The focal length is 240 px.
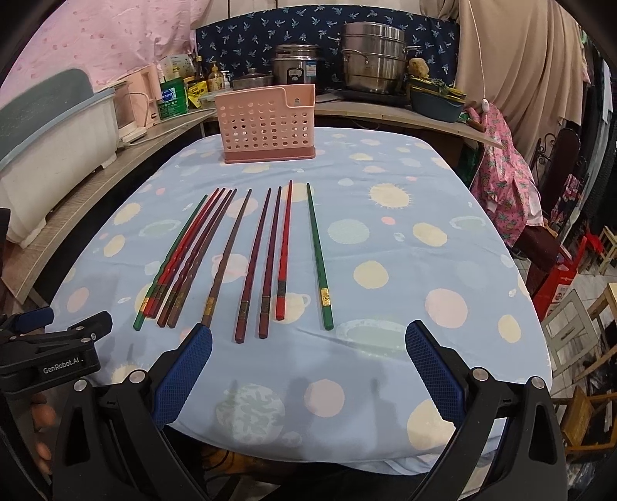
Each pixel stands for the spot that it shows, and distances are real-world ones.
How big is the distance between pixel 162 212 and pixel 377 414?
390 millimetres

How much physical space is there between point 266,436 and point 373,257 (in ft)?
0.65

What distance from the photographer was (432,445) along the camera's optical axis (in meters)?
0.12

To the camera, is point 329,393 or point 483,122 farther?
point 483,122

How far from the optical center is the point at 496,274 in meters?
0.23

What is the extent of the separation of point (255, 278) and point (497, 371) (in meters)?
0.26

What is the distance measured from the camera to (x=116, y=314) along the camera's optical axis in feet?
0.65

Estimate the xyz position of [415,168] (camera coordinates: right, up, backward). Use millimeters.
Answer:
(203, 173, -404)

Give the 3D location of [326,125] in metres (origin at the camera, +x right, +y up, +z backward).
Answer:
(0.053, 0.448, -0.710)

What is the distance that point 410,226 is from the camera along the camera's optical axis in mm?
285

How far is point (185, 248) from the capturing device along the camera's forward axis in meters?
0.27

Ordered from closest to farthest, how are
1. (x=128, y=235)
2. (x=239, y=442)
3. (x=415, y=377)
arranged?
1. (x=239, y=442)
2. (x=415, y=377)
3. (x=128, y=235)

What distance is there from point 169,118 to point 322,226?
2.546 feet

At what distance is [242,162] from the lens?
1.421ft

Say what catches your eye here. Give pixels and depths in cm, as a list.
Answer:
- pink basket [266, 123]: 38.1 cm

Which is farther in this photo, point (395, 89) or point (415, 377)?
point (395, 89)

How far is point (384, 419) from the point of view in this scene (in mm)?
139

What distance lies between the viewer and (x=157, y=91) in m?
0.53
